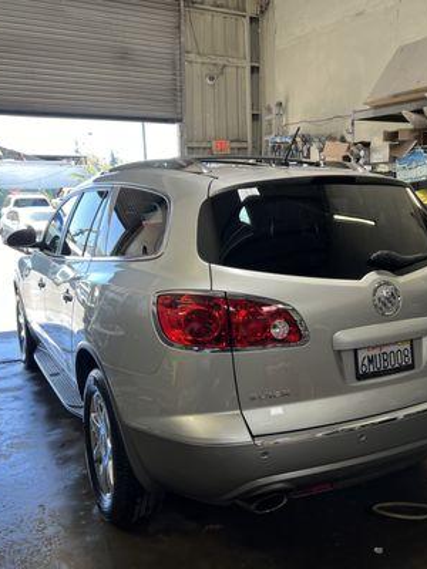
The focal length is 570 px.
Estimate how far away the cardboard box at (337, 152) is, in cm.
618.6
